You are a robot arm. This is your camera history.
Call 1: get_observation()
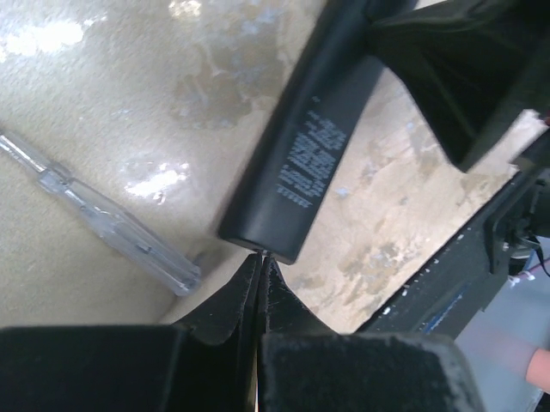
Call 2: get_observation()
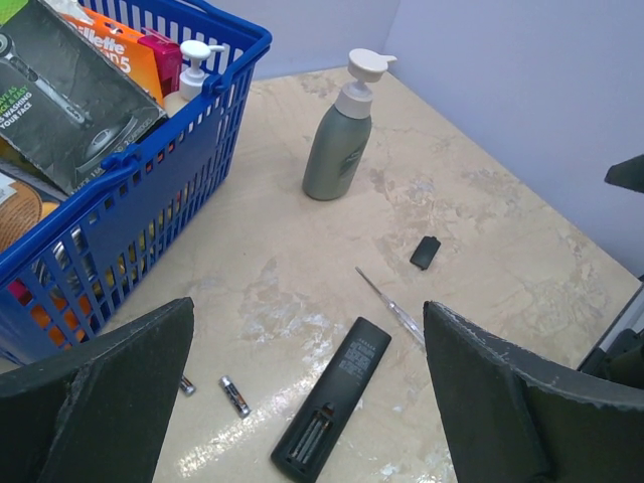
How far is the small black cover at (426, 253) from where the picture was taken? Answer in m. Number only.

0.559

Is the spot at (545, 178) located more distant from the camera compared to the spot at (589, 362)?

Yes.

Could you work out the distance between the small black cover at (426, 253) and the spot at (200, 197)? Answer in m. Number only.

0.315

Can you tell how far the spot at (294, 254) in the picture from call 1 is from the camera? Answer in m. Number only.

0.172

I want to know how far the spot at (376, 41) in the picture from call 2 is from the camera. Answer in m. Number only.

0.910

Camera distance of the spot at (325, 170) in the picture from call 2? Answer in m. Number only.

0.534

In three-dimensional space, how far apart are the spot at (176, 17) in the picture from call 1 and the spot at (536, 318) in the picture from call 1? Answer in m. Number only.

0.658

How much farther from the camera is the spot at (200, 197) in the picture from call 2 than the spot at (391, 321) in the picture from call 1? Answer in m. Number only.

0.226

